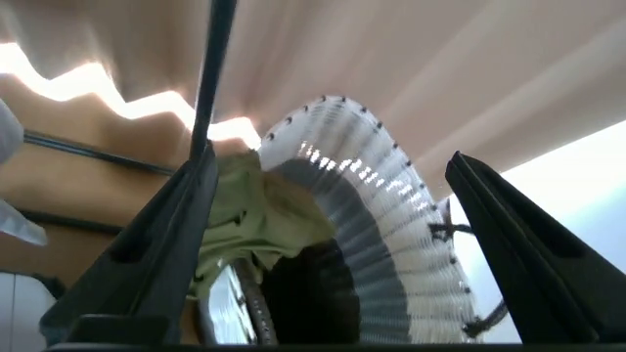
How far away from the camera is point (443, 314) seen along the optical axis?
1.530ft

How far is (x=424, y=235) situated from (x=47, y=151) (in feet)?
2.48

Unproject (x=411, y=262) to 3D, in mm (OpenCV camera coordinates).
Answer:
(163, 139, 510)

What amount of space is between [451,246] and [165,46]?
0.60 metres

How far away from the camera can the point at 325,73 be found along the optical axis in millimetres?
615

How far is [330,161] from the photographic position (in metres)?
0.54

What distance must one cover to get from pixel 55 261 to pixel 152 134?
1.050ft

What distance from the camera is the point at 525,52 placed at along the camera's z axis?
558mm

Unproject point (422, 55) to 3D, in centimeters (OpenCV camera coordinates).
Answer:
(20.3, -22.1, 57.0)

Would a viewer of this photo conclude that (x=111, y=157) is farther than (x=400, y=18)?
Yes

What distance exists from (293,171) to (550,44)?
0.50 meters

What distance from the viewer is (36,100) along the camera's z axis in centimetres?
65.9

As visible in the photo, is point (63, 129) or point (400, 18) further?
point (63, 129)

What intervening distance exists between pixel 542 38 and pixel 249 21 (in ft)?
1.62

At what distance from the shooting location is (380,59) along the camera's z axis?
578 mm

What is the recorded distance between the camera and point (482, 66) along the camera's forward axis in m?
0.59

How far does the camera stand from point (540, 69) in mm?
596

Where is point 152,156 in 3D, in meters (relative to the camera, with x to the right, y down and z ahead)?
(-0.367, -0.046, 0.726)

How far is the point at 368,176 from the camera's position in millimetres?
516

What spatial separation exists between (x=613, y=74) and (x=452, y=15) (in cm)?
35.7
